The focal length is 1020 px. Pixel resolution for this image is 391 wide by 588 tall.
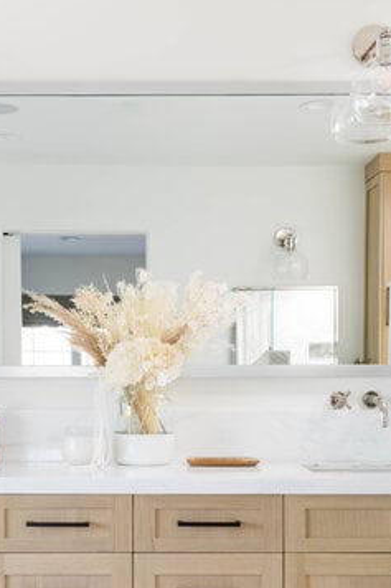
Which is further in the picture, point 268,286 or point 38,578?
point 268,286

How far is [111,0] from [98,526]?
1.64m

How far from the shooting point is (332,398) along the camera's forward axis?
125 inches

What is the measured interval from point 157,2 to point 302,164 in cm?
67

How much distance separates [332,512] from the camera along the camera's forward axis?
2.59 metres

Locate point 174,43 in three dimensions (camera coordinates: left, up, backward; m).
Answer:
(0.07, 0.77, -3.25)

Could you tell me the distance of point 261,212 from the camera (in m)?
3.21

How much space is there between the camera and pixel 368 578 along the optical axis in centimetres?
258

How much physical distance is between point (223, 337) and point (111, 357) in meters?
0.46

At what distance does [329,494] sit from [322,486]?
0.10 ft

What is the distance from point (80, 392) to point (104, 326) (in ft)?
0.95

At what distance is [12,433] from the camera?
3.13 metres

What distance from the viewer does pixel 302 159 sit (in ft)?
10.6

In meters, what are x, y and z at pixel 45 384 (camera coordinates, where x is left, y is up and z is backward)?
(0.47, -0.28, -3.15)

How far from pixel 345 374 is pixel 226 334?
0.39 m

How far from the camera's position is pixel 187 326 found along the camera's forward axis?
2971 mm

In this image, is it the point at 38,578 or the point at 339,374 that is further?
the point at 339,374

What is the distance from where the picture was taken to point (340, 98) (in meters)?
3.25

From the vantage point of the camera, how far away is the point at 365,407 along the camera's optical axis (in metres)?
3.19

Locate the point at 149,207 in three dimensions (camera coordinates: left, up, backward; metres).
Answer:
(0.14, 0.27, -3.20)
